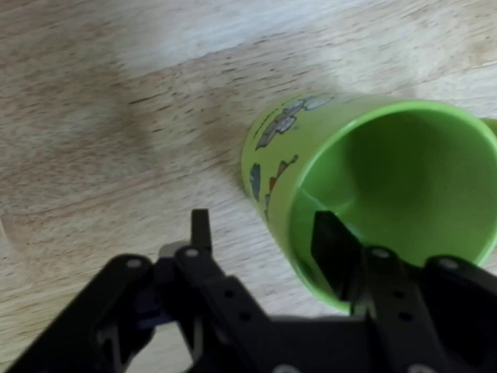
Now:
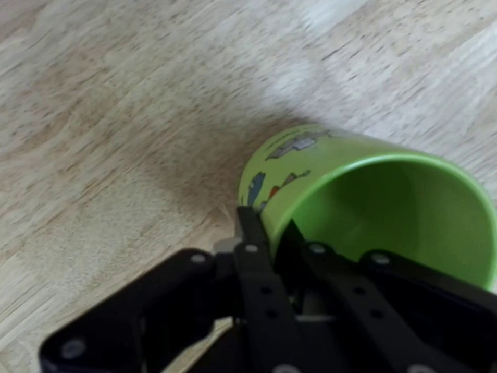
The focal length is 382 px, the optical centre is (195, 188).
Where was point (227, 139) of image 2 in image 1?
[15, 152]
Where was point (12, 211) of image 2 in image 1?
out of view
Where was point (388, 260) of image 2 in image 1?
on the gripper
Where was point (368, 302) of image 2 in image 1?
on the gripper
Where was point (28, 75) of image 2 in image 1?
out of view
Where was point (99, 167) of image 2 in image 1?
out of view
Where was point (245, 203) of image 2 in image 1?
moved
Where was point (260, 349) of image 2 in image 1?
on the gripper
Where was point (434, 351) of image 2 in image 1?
on the gripper
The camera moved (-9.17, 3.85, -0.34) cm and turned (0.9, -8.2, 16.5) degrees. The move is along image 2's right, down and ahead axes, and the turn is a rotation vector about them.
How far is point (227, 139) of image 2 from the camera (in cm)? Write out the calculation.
Match in image 1: (15, 152)
Lens distortion: small
Corrected for the turn = (15, 152) rotated by (-0.9, 8.2, -16.5) degrees = (76, 202)
Shift in x = 76 - 227 = -151 px
Pixels from centre = 76 - 195 = -119 px
Depth = (focal length × move right - pixels from centre × move ahead) / shift = (382 × (-9.17) - (-119) × (-0.34)) / (-151) = (-3502.94 - 40.46) / (-151) = -3543.4 / (-151) = 23.5 cm
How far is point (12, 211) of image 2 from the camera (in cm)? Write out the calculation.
Match in image 1: out of view, so can't triangulate
Depth ≈ 24.5 cm
